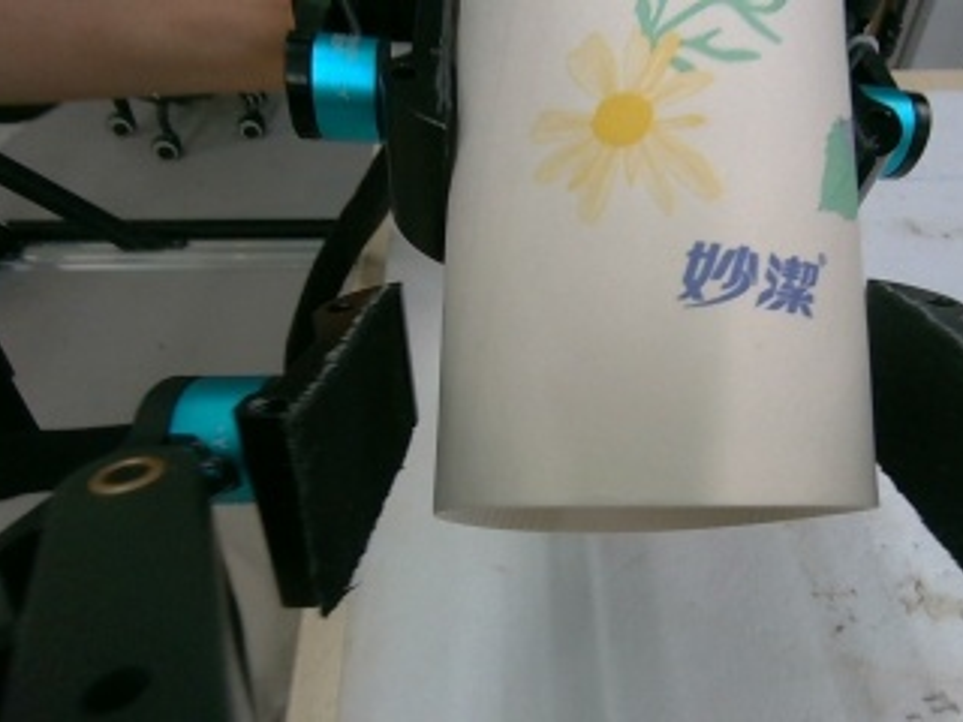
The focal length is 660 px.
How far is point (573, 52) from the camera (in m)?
0.080
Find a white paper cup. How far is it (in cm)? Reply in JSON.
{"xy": [654, 392], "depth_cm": 7.5}
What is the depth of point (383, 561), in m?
0.205
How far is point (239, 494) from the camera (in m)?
0.079
